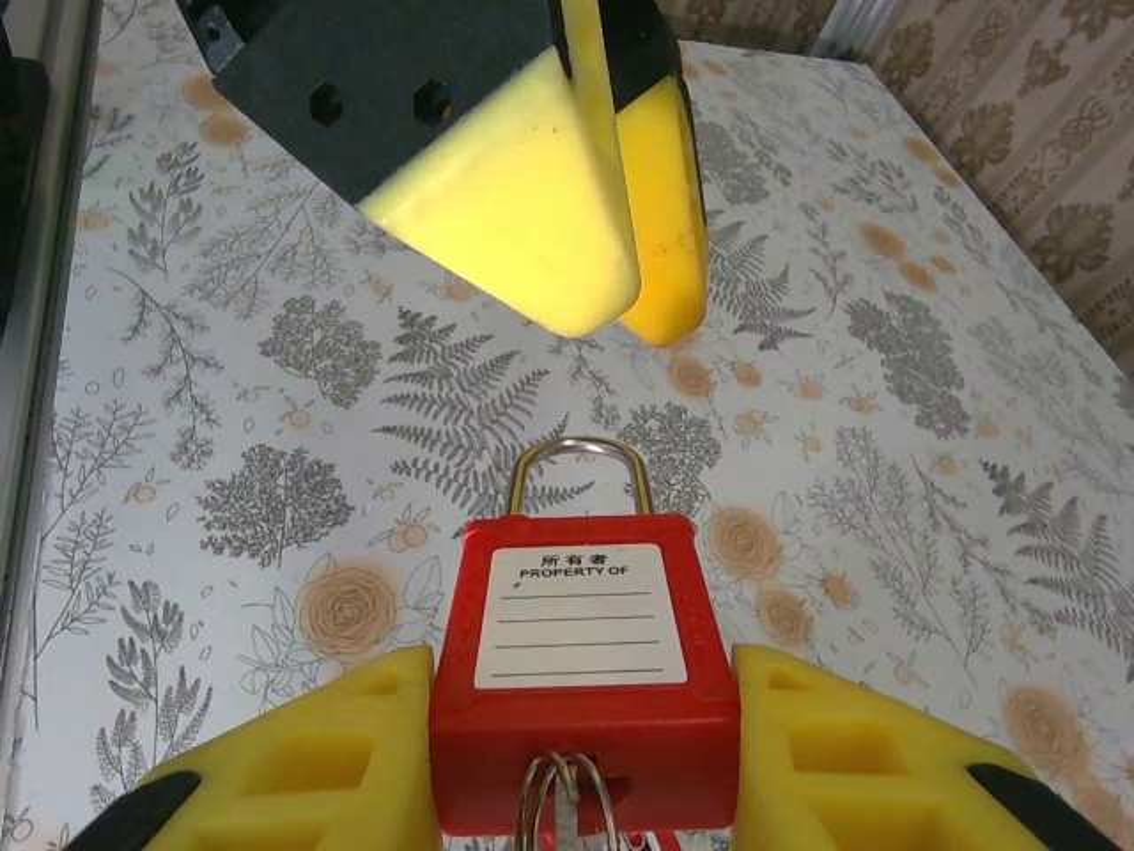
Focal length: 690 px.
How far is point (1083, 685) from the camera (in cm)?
36.1
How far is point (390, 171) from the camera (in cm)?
9.6
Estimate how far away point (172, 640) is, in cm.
26.4
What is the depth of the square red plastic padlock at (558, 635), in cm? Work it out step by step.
Real span ≈ 3.6 cm
Endpoints: (445, 638), (718, 631)
Span in pixels = sqrt((718 - 445)^2 + (638 - 631)^2) = 273 px
Distance = focal length * real span / span in pixels = 690 * 3.6 / 273 = 9.1 cm
